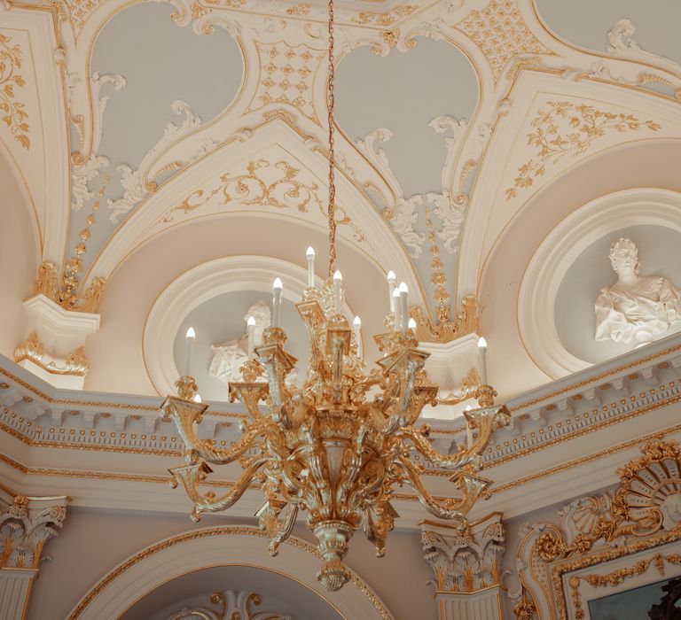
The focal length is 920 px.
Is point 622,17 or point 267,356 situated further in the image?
point 622,17

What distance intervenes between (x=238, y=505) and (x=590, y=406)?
315 centimetres

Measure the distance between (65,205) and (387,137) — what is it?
324 cm

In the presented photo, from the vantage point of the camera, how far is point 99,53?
855cm

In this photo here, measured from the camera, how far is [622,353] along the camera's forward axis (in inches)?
320

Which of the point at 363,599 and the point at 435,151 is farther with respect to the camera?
the point at 435,151

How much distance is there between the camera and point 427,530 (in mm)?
8047

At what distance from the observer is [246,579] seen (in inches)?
320

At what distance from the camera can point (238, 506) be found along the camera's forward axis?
8078mm

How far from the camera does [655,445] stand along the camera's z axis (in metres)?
7.23

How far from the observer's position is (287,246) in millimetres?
9609

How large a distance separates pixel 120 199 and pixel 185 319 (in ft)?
4.43

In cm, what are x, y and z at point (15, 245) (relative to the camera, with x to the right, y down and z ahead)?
(-302, -60, 858)

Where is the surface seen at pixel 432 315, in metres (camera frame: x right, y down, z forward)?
(0.92, 0.06, 9.23)

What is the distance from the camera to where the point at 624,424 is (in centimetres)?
755

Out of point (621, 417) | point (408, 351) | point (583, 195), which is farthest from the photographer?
point (583, 195)

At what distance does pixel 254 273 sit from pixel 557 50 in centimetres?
366

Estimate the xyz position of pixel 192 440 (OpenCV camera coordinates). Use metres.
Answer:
(-0.75, 0.66, 4.68)

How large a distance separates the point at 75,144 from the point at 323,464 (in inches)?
217

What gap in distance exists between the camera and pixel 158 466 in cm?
810

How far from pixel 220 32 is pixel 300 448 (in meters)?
5.22

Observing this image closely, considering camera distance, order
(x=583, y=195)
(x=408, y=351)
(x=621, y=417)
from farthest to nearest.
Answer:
1. (x=583, y=195)
2. (x=621, y=417)
3. (x=408, y=351)

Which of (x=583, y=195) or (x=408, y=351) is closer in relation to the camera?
(x=408, y=351)
